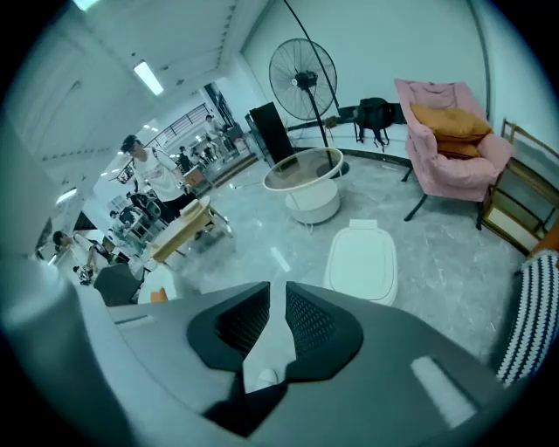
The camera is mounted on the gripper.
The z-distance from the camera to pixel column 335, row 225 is 0.972 m.
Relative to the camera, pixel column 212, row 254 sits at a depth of 1.366 m.
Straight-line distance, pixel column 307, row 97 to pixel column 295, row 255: 1.494 m.
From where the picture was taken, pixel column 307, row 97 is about 1.019 m away.
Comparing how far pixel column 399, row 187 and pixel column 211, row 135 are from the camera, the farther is pixel column 211, row 135.
